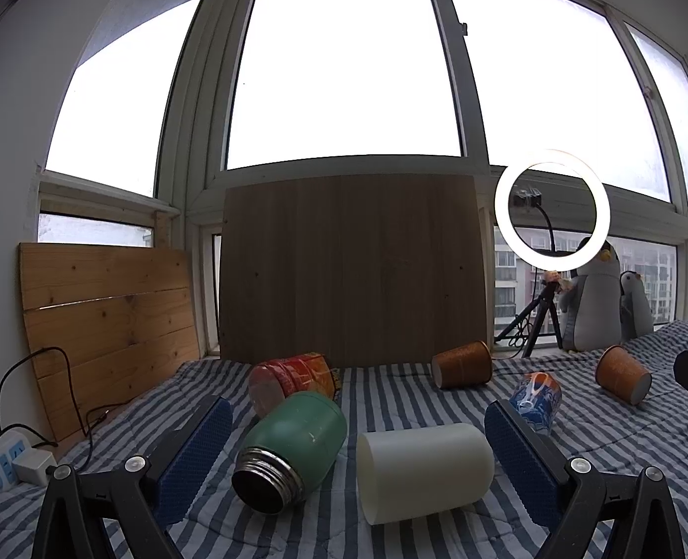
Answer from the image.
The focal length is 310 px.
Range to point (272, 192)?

Around 646 mm

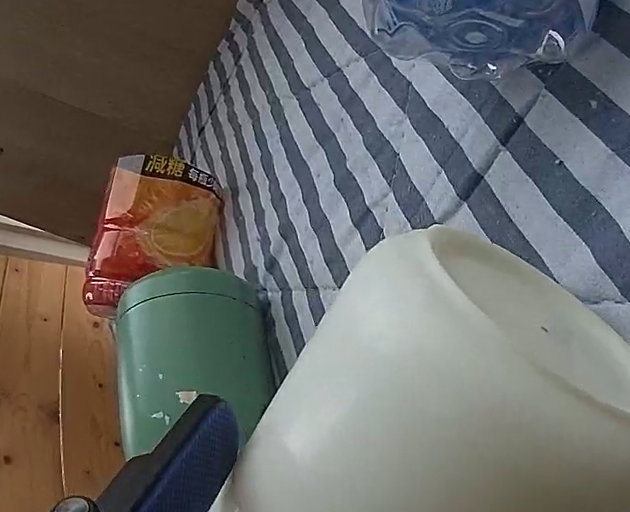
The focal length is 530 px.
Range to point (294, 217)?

Around 250 mm

